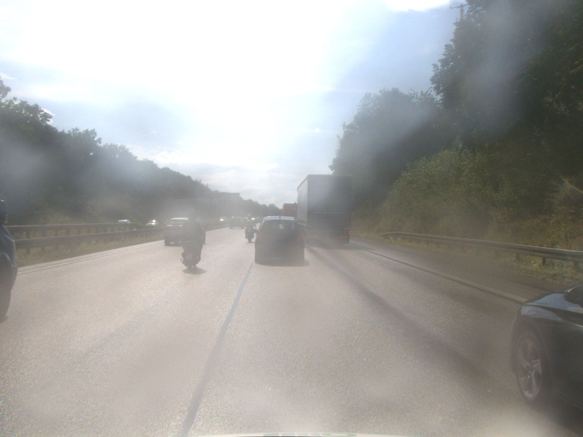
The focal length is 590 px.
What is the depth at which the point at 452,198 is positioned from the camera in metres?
36.6

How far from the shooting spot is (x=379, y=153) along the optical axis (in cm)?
6859

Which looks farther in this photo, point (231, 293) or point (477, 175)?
point (477, 175)

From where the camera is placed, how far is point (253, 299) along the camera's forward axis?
11.3 meters

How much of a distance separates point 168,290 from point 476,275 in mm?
8917

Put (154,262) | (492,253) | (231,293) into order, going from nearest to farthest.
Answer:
(231,293)
(154,262)
(492,253)

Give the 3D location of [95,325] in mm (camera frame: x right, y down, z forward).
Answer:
(-2751, 1436, 8210)

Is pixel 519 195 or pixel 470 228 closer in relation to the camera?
pixel 519 195

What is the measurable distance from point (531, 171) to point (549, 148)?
4.66ft

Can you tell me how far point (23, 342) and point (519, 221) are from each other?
84.7 ft

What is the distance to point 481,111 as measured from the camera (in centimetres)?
3629

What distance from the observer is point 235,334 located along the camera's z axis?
7.63m

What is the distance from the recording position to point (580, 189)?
26091 mm

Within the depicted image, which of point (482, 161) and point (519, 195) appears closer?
point (519, 195)

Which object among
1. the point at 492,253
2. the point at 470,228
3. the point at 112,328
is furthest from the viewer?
the point at 470,228

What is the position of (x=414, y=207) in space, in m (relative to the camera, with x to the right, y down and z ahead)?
(8.98, -0.80, 43.12)

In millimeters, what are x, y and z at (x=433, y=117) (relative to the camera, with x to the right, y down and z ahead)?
(16617, -11313, 69135)

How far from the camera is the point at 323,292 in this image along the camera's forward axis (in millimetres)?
12197

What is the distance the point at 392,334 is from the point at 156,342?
123 inches

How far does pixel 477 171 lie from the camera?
1450 inches

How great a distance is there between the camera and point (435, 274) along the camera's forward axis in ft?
54.6

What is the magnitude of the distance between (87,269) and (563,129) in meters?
23.5

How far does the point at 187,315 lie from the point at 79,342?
214cm
